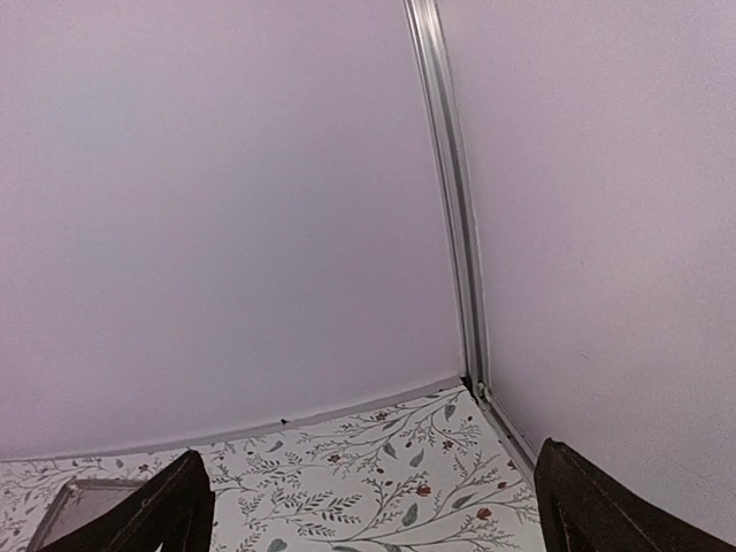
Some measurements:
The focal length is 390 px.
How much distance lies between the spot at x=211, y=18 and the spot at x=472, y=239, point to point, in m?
Close to 0.439 m.

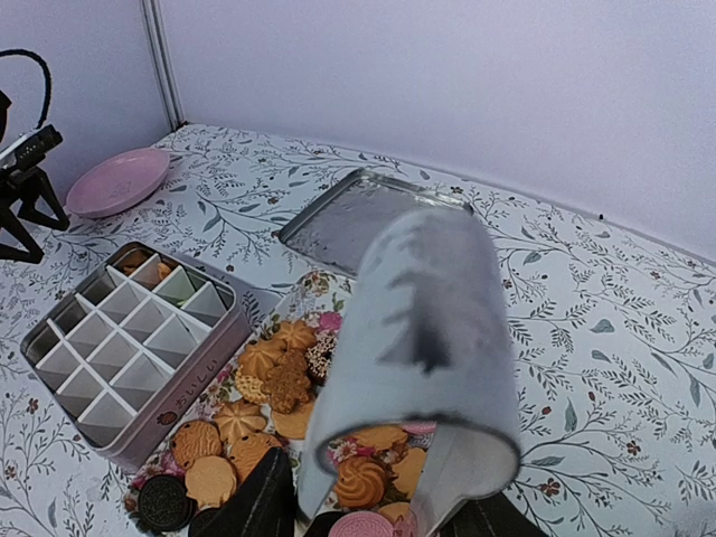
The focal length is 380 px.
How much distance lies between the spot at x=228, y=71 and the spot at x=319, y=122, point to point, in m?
Close to 0.222 m.

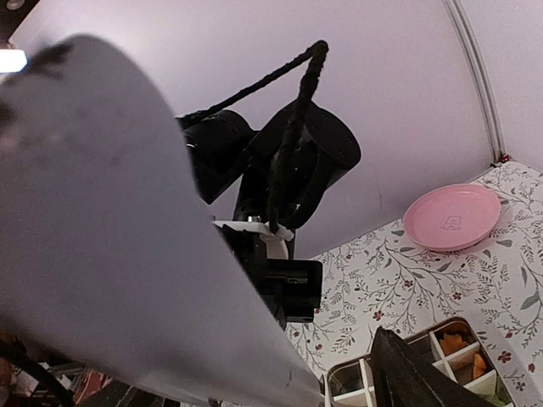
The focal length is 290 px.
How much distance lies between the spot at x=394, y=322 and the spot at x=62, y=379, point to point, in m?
Close to 0.925 m.

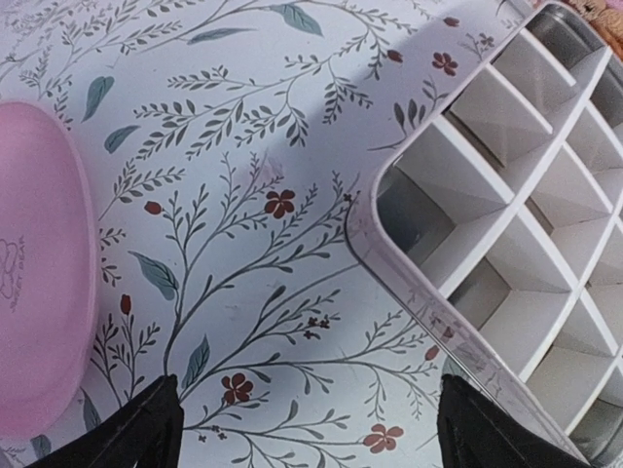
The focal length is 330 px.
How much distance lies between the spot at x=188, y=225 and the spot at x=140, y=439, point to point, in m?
Close to 0.104 m.

